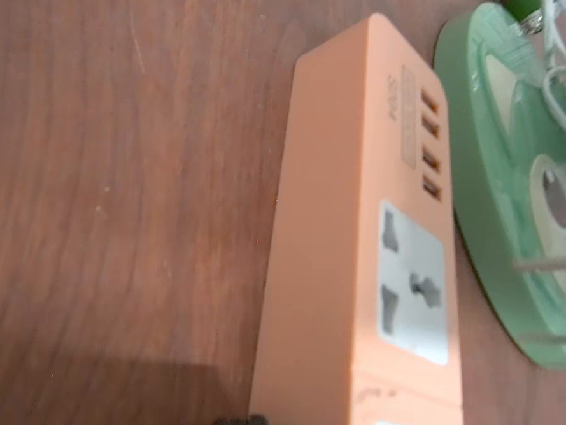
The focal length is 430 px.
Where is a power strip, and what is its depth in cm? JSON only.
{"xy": [355, 381], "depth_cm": 8.2}
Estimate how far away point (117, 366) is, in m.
0.083
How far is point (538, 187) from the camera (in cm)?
21.0
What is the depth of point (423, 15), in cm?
23.1
